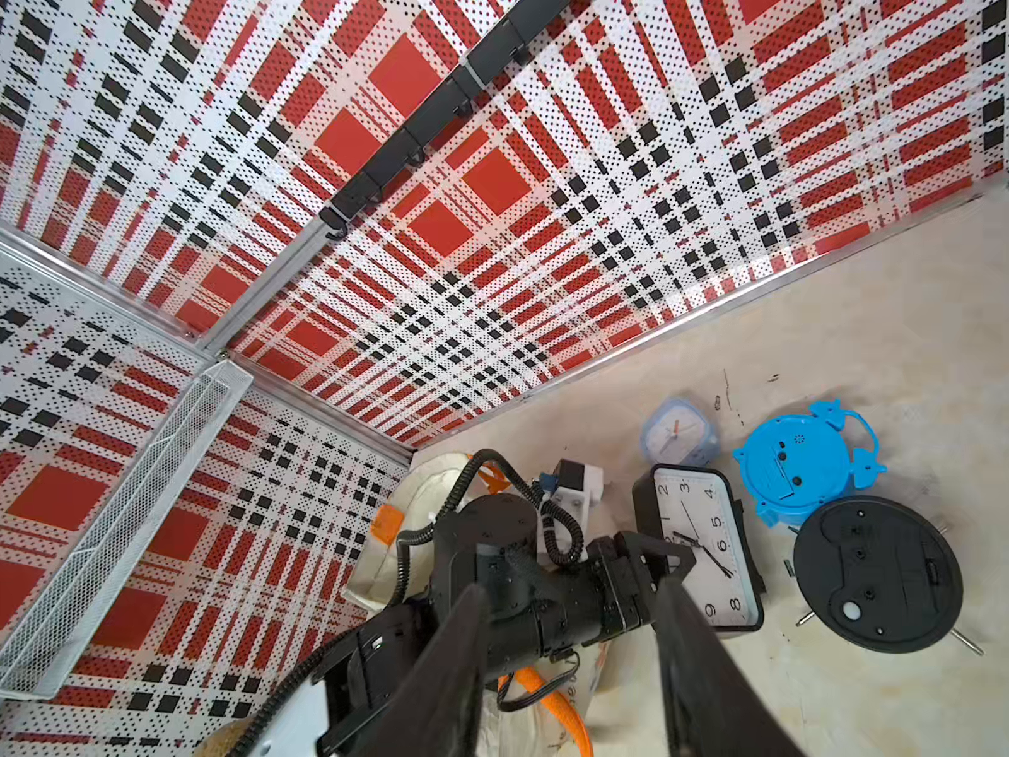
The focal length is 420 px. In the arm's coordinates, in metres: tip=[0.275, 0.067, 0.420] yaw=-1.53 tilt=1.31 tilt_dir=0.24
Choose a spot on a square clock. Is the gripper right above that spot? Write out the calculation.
Square clock: pixel (707, 518)
Spot straight below the gripper: below the picture
Gap right in the picture ≈ -0.072 m
Gap up in the picture ≈ 0.202 m
Picture right, in the arm's axes = (cos(yaw), sin(yaw)) = (cos(-1.53), sin(-1.53)) = (0.041, -0.999)
Picture up, in the arm's axes = (-sin(yaw), cos(yaw)) = (0.999, 0.041)
Move = gap right × picture right + gap up × picture up = -0.072 × (0.041, -0.999) + 0.202 × (0.999, 0.041) = (0.199, 0.080) m
Goal = tip + move = (0.275, 0.067) + (0.199, 0.080) = (0.474, 0.147) m
Distance to move = √(0.199² + 0.080²) = 0.214 m
Lined up (within 0.02 m)? 0.214 ≥ 0.02, so no
